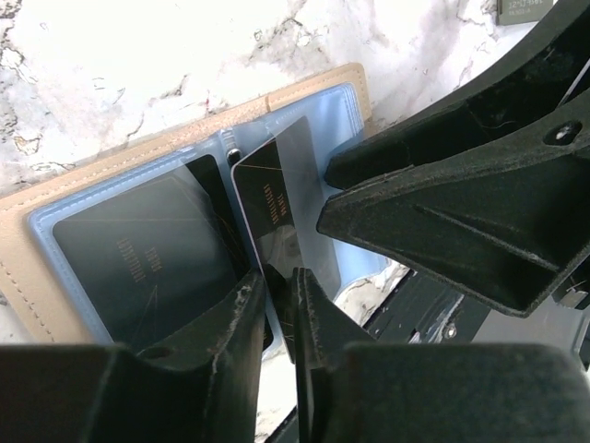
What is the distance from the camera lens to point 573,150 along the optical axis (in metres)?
0.11

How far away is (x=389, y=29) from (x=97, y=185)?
0.508 ft

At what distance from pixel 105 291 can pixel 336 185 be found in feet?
0.33

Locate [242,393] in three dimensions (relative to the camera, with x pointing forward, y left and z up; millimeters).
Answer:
(97, 13, -42)

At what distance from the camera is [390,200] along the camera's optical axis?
0.441 ft

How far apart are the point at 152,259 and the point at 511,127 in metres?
0.14

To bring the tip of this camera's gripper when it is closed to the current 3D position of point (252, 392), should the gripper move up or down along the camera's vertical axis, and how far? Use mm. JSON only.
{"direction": "down", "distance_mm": 29}

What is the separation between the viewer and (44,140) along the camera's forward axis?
0.357 feet

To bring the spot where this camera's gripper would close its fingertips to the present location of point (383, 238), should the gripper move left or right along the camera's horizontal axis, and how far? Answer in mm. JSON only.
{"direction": "right", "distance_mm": 37}

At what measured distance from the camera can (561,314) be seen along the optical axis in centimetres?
53.0

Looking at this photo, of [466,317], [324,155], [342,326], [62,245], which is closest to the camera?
[342,326]

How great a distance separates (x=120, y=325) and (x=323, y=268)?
8.9cm

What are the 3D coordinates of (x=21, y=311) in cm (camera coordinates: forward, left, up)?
(11.2, 7.7, -2.5)

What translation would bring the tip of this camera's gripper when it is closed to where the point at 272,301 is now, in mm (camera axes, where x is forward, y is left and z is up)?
(8, 4, -11)

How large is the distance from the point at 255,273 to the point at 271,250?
20 millimetres

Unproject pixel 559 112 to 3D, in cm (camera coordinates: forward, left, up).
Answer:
(11.1, -7.5, 3.1)

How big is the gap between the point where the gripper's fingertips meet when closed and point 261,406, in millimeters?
76

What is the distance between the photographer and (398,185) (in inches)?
5.15

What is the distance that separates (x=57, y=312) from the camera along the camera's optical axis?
0.387 feet

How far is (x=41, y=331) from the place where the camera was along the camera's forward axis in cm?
11.6

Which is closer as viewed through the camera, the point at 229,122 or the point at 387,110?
the point at 229,122

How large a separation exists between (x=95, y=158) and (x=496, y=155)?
118mm

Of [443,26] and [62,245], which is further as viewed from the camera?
[443,26]

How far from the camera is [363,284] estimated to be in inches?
8.68

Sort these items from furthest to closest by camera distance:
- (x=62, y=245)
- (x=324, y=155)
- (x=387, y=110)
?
(x=387, y=110) → (x=324, y=155) → (x=62, y=245)

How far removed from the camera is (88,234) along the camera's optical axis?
0.382ft
